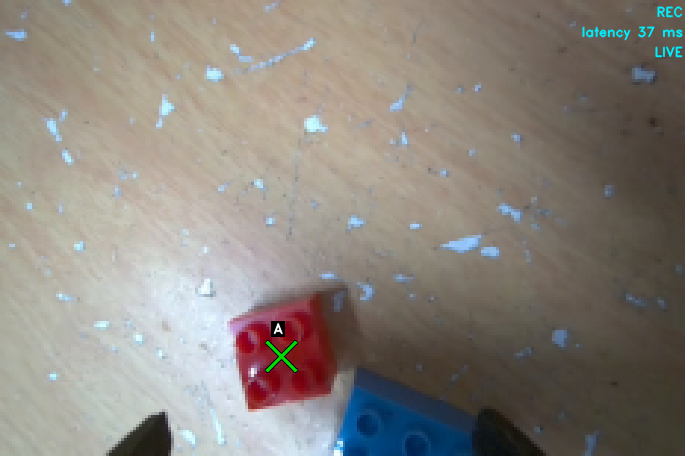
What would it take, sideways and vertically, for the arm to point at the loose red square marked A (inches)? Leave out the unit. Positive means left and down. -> 0.5, -0.1
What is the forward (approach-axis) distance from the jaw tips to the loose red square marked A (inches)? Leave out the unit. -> 1.0
